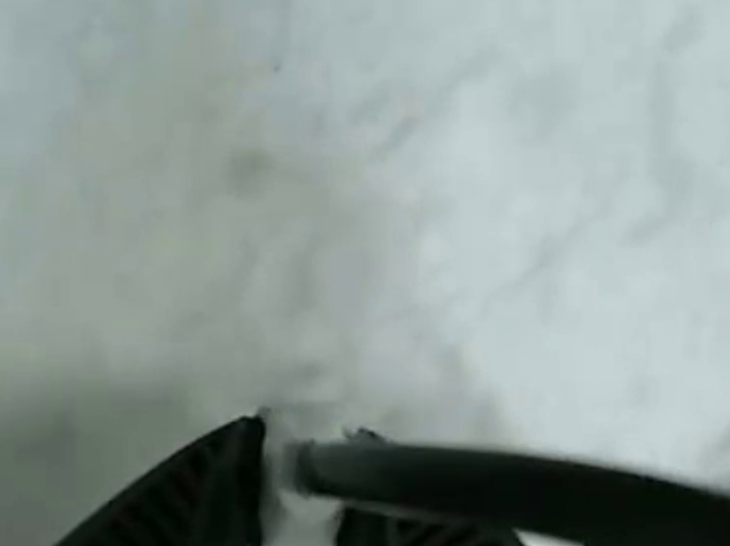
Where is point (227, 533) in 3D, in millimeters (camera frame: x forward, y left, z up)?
(116, 18, -35)

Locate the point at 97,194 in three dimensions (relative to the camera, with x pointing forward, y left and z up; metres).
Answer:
(0.153, 0.046, 0.014)

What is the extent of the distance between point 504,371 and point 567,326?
1.3 centimetres

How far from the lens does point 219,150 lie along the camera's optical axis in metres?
0.15

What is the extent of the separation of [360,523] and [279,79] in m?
0.08

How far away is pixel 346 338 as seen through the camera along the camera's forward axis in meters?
0.15

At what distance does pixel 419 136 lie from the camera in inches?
6.09

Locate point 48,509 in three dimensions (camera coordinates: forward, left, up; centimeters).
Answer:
(14.9, 5.4, -4.0)

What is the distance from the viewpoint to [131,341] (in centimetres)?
15.1

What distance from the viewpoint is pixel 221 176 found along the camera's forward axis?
154mm

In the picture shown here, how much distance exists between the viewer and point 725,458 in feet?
0.50

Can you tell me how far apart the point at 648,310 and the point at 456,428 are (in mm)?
38

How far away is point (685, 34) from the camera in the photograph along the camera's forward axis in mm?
156

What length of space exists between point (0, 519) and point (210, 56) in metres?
0.09

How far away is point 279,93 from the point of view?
6.11 inches

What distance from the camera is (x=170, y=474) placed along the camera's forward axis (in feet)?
0.39

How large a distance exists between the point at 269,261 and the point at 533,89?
5.3 centimetres

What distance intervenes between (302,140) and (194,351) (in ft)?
0.13
